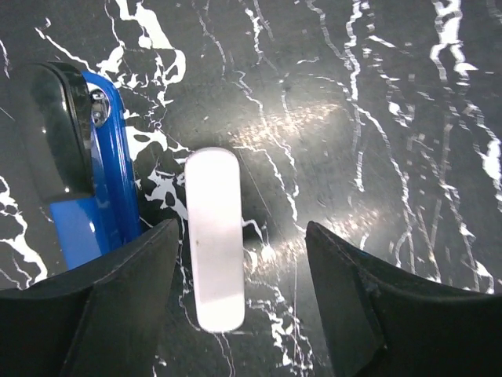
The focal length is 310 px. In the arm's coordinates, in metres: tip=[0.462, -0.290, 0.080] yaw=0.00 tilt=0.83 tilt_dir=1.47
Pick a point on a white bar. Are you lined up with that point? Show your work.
White bar: at (212, 169)
Going straight down, the gripper lands at: (239, 225)
Error right in the image ≈ -0.014 m
Error up in the image ≈ 0.029 m
Image right, in the arm's axes = (cos(yaw), sin(yaw)) = (cos(0.00), sin(0.00)) = (1.000, 0.000)
Image up, in the arm's axes = (-sin(yaw), cos(yaw)) = (0.000, 1.000)
Move = error right × image right + error up × image up = -0.014 × (1.000, 0.000) + 0.029 × (0.000, 1.000) = (-0.014, 0.029) m
Goal = tip + move = (0.462, -0.290) + (-0.014, 0.029) = (0.448, -0.261) m
Length of the move = √((-0.014)² + 0.029²) = 0.032 m
Lined up (within 0.02 m)? 0.032 ≥ 0.02, so no
